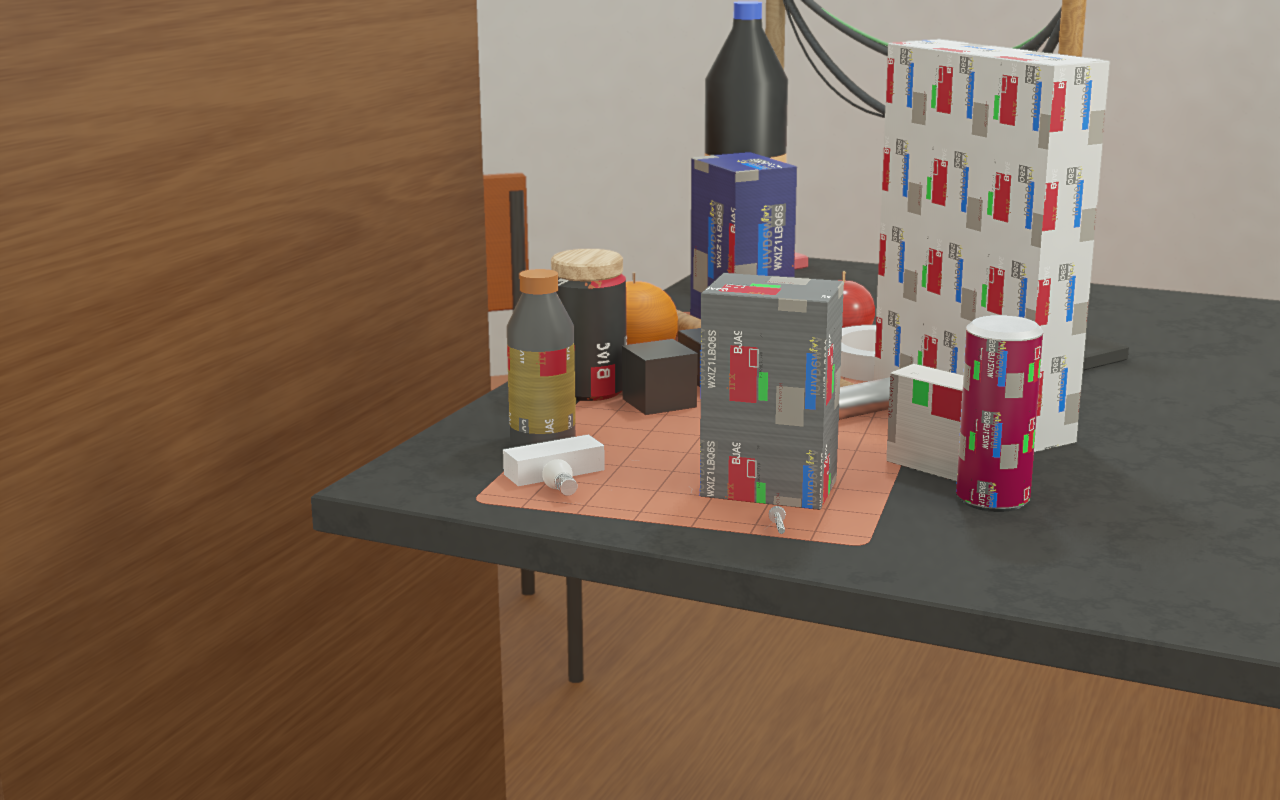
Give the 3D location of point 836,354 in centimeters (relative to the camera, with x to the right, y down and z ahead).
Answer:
(14.2, -3.3, 113.7)

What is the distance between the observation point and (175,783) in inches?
63.85

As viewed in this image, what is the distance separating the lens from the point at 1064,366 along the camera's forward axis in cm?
123.4

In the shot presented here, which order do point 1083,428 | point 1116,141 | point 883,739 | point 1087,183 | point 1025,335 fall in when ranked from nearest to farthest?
point 1025,335
point 1087,183
point 1083,428
point 883,739
point 1116,141

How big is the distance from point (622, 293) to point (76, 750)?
67.8 centimetres

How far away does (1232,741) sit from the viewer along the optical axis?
2.612m

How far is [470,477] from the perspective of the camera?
120.0 centimetres

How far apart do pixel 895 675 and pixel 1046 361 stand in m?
1.701

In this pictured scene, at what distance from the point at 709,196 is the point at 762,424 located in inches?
18.93

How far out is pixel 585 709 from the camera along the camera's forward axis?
107.23 inches

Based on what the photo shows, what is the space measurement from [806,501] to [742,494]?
0.047m

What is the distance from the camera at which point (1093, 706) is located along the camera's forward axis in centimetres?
272.4

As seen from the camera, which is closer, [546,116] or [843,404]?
[843,404]

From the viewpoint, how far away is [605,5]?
3.867 metres

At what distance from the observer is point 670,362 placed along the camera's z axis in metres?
1.331

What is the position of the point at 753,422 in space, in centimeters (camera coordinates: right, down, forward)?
(8.1, 1.6, 112.7)

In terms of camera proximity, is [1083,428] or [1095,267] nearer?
[1083,428]
